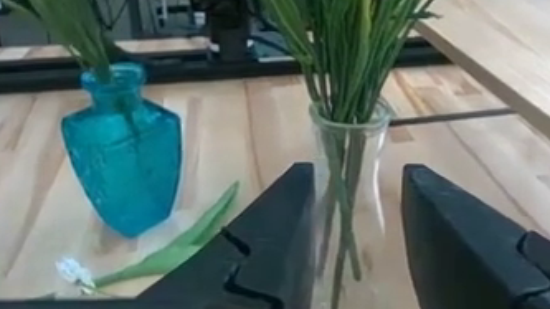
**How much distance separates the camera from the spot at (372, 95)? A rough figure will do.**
11 inches, roughly.

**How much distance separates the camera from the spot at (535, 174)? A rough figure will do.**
19 inches, roughly.

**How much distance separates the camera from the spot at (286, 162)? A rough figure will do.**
21 inches, roughly.

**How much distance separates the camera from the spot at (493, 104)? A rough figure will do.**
24 inches, roughly.

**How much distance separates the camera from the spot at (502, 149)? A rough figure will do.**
21 inches, roughly.

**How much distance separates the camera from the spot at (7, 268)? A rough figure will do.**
16 inches, roughly.

